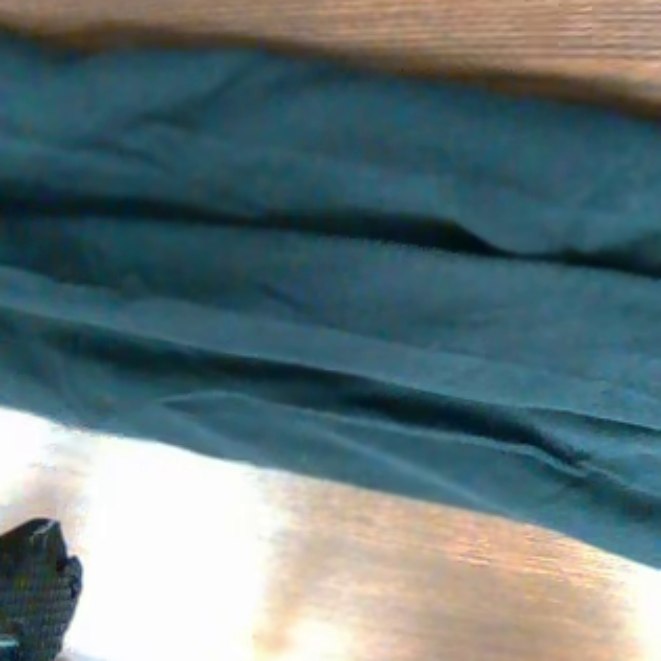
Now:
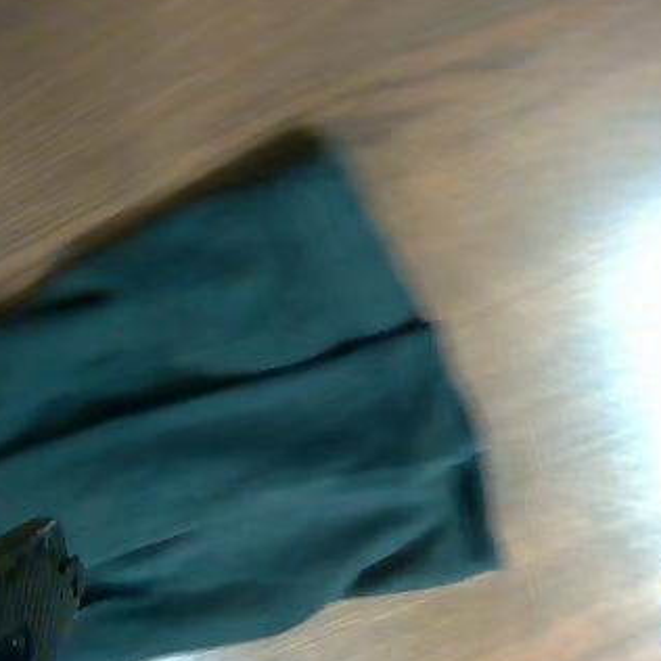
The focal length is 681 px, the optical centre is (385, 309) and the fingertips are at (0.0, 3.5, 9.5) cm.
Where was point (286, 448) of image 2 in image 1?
out of view
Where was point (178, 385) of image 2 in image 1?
out of view
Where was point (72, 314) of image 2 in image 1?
out of view
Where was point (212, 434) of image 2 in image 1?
out of view
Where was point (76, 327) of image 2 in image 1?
out of view
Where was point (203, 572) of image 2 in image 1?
[650, 476]
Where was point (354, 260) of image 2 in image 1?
out of view
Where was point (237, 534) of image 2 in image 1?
out of view
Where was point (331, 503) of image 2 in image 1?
out of view
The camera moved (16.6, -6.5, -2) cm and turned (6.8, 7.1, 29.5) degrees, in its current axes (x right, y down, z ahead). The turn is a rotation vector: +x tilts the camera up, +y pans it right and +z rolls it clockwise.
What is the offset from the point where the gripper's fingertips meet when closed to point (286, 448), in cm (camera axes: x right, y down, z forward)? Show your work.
Same point in image 1: out of view, so can't triangulate
Estimated depth ≈ 24.3 cm
Right of the camera = (x − centre x) × depth / focal length = (286 − 385) × 24.3 / 681 = -3.5 cm
Down from the camera = (y − centre y) × depth / focal length = (448 − 309) × 24.3 / 681 = 5.0 cm
Offset = (right, down, depth) − fingertips = (-3.5, 5.0, 24.3) − (0.0, 3.5, 9.5) = (-3.5, 1.5, 14.8) cm
Between the fingers? no
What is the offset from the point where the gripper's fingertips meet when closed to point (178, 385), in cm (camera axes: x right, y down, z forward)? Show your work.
Same point in image 1: out of view, so can't triangulate
Estimated depth ≈ 24.7 cm
Right of the camera = (x − centre x) × depth / focal length = (178 − 385) × 24.7 / 681 = -7.5 cm
Down from the camera = (y − centre y) × depth / focal length = (385 − 309) × 24.7 / 681 = 2.8 cm
Offset = (right, down, depth) − fingertips = (-7.5, 2.8, 24.7) − (0.0, 3.5, 9.5) = (-7.5, -0.7, 15.2) cm
Between the fingers? no
